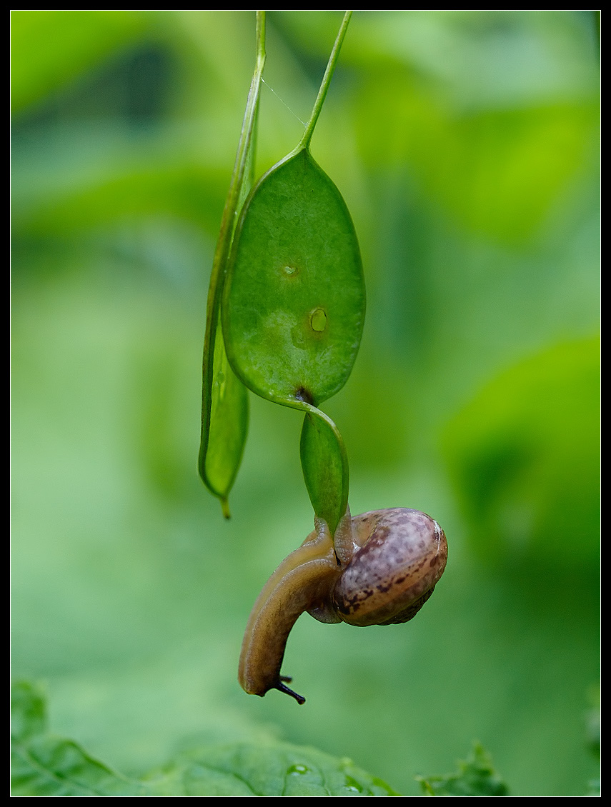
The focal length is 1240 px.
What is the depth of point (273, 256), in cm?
18.7
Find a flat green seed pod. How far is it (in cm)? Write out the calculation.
Position in the image: (294, 287)
Edges: (290, 403), (297, 149)
Apparent size = sqrt((297 - 290)^2 + (403 - 149)^2) = 254 px
True size ≈ 3.9 cm
Distance = focal length * true size / apparent size = 1240 * 3.9 / 254 = 19.0 cm
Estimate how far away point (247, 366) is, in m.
0.189
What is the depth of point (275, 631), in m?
0.220
